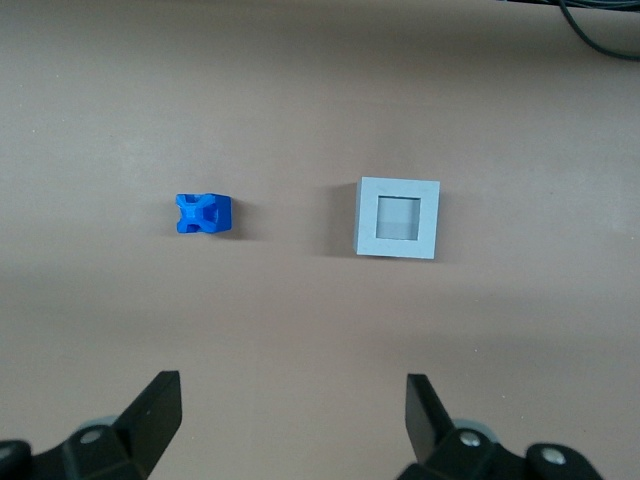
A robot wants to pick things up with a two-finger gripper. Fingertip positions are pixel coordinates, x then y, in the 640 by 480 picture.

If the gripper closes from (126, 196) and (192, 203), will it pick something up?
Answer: No

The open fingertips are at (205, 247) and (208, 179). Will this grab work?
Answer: Yes

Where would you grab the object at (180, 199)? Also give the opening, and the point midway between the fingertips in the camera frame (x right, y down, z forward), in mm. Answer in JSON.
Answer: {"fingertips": [[200, 189], [200, 238]], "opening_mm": 57, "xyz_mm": [-148, -32, 458]}

